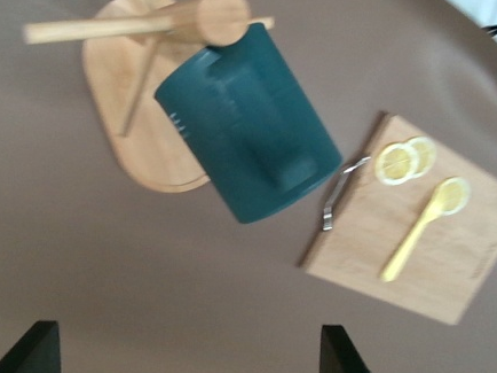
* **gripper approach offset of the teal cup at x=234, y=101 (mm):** 69
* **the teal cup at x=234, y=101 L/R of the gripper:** right
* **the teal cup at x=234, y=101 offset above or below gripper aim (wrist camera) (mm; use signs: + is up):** +97
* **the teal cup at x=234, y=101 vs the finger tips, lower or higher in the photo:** higher
